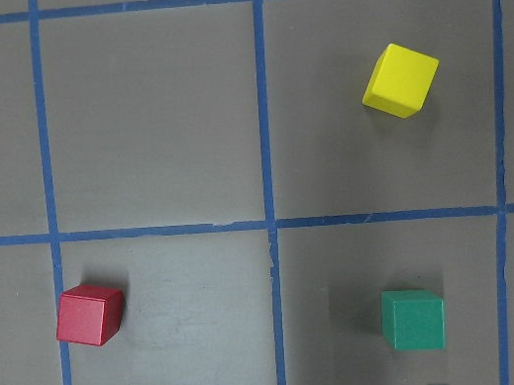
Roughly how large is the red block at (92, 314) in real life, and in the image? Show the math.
True size ≈ 6.5 cm
Edge pixels: (59, 310), (120, 319)
Size in the image = sqrt((120 - 59)^2 + (319 - 310)^2) = 62 px
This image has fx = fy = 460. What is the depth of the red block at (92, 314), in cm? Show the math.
Distance = focal length * true size / size in the image = 460 * 6.5 / 62 = 48.2 cm
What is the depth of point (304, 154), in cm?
48.7
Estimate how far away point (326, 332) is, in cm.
50.0
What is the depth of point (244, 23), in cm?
48.0
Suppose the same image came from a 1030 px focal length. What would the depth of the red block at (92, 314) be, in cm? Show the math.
Distance = focal length * true size / size in the image = 1030 * 6.5 / 62 = 108.0 cm
